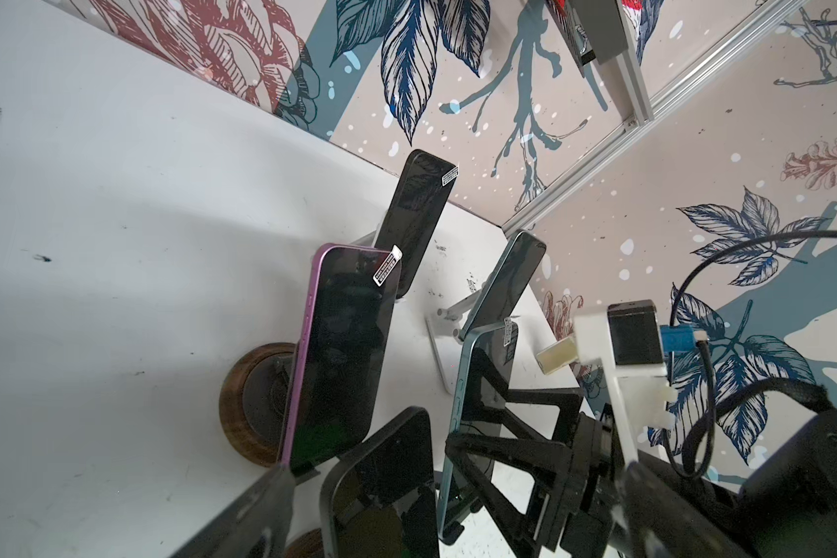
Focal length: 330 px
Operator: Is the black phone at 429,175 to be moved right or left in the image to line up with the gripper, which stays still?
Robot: right
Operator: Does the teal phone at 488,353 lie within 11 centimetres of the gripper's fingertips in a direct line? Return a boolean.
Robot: False
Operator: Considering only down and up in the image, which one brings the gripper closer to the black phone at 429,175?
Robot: up
